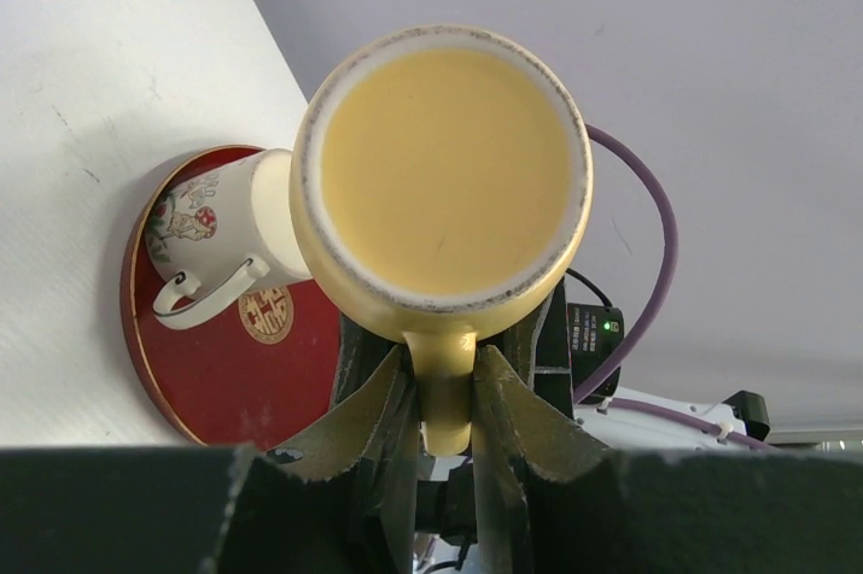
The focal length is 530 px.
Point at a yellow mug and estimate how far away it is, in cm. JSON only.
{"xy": [439, 176], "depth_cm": 9.0}
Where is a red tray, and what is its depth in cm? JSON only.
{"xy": [237, 374], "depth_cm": 46.0}
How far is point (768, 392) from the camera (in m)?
0.79
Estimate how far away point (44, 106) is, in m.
0.35
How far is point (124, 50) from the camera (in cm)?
41.2
